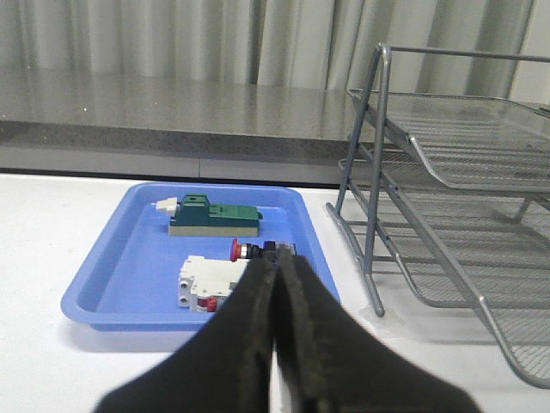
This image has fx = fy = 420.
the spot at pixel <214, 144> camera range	73.7 centimetres
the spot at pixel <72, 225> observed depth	58.8 centimetres
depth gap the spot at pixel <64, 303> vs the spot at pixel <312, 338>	31.4 centimetres
